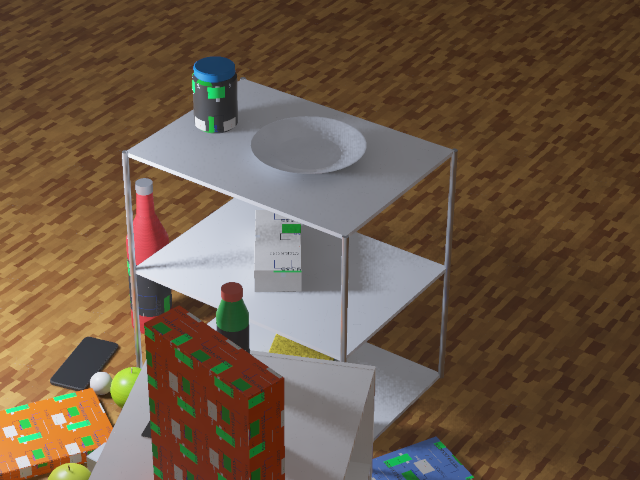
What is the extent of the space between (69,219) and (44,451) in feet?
2.45

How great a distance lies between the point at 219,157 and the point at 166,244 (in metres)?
0.34

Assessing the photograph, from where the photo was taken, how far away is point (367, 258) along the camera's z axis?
9.057 feet

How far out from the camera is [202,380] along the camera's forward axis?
6.179 feet

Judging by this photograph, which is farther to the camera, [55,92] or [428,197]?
[55,92]

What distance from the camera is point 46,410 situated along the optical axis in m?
2.74

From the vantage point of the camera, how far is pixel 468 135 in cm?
359.3

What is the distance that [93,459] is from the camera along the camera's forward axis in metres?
2.61

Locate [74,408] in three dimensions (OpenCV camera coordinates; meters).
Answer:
(-0.415, 0.285, 2.749)

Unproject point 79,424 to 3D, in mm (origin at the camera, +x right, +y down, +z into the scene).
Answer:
(-402, 308, 2714)

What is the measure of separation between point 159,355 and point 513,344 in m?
1.15

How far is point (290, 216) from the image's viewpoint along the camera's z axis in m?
2.45

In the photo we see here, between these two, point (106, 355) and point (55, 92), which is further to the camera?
point (55, 92)

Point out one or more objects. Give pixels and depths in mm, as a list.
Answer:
- jar (215, 94): 2611 mm
- phone (84, 363): 2880 mm

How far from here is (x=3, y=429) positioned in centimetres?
270.2

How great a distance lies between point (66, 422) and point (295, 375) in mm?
592

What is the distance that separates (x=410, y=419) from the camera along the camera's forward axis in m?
2.77
